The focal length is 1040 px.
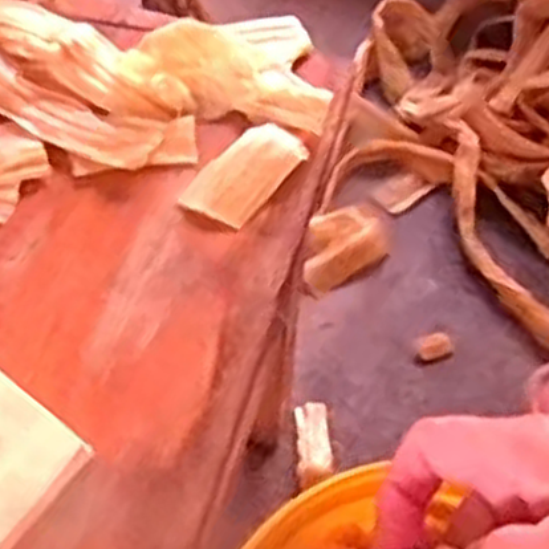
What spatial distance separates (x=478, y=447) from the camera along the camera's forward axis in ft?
1.140

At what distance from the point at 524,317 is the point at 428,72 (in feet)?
0.828

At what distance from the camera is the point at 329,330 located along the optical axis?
87.1cm

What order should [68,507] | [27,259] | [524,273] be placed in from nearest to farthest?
[68,507], [27,259], [524,273]

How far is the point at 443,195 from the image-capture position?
0.917 metres

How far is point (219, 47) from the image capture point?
475mm

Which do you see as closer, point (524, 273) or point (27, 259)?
point (27, 259)

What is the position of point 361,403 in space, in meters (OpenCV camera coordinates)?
(0.069, 0.101, 0.848)

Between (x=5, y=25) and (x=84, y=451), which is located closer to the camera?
(x=84, y=451)

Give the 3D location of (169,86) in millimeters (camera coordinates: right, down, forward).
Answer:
(-47, -84, 462)

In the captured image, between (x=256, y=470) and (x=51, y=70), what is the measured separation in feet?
1.453

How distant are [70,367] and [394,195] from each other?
1.828 feet

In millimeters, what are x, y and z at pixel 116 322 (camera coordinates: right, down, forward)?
(-65, 19, 435)

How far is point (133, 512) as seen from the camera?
400mm

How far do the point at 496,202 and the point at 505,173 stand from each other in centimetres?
2.8

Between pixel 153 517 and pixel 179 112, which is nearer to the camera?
pixel 153 517

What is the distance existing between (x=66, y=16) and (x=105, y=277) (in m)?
0.141

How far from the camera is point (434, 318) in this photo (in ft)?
2.885

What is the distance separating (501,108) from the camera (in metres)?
0.954

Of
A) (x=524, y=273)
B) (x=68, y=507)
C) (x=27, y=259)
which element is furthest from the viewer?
(x=524, y=273)

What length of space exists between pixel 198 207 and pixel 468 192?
0.482 m

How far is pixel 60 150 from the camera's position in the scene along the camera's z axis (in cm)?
46.2

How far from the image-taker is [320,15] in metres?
1.038
